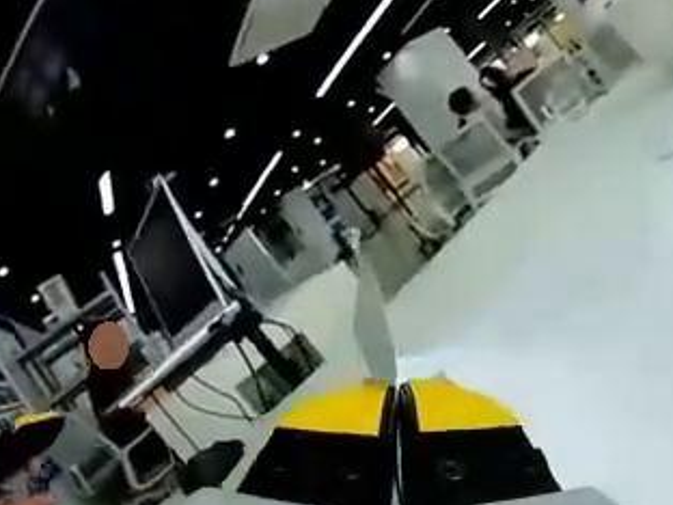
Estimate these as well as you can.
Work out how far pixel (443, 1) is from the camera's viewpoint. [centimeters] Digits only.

485.0

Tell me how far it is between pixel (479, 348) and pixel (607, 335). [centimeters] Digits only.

12.3

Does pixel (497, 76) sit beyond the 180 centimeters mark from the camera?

Yes

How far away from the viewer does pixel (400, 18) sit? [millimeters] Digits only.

4829

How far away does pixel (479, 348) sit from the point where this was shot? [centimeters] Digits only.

32.9

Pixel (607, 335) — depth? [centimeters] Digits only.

21.6

